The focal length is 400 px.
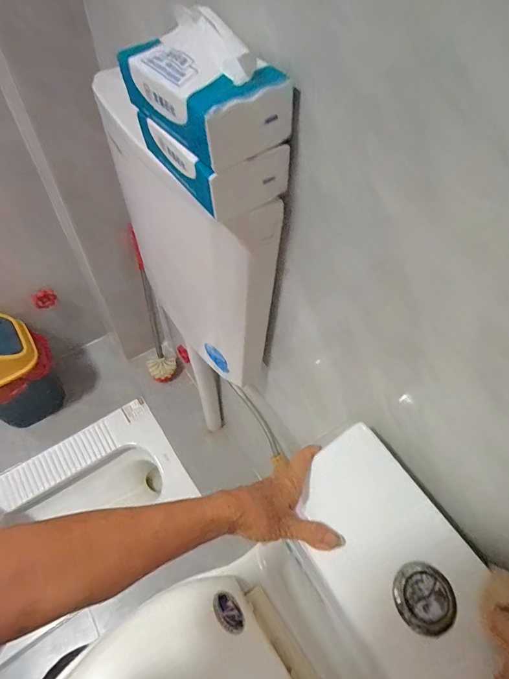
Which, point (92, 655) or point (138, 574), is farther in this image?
point (92, 655)

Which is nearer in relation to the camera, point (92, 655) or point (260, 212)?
point (260, 212)

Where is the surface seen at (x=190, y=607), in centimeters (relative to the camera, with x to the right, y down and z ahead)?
(-9.8, 40.9, 60.4)

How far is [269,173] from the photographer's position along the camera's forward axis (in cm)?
39.4

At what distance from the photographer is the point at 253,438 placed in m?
1.223

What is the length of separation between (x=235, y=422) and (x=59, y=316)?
692mm

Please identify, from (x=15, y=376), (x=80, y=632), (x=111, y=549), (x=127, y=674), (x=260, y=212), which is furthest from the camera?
(x=15, y=376)

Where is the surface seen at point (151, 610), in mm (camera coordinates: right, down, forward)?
(-159, 420, 613)

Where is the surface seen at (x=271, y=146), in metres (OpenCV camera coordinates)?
(0.016, -0.182, 0.373)

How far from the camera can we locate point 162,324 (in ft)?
4.291

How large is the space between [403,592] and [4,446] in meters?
1.233

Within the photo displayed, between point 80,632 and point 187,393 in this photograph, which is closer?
point 80,632

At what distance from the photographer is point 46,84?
78.4cm

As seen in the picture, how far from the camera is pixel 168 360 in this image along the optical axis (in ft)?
4.273

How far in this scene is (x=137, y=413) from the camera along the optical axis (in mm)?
1277

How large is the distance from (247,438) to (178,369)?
325 millimetres

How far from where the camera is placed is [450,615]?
35.8 cm

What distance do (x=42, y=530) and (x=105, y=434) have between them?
1026 mm

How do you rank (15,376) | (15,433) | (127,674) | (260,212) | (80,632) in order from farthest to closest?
(15,433) → (15,376) → (80,632) → (127,674) → (260,212)

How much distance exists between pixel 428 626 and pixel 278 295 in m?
0.392

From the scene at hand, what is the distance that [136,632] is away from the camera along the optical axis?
1.937 feet

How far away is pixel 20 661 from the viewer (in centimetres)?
90.1

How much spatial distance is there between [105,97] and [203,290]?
1.880 ft
